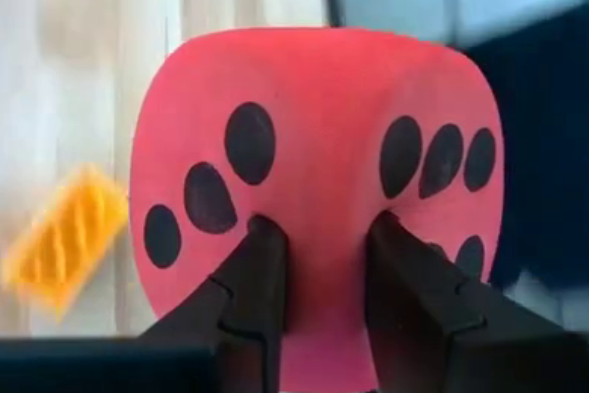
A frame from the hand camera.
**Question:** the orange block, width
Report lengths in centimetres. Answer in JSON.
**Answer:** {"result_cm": 3.5}

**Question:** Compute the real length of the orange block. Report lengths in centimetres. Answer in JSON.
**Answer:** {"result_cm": 6.6}

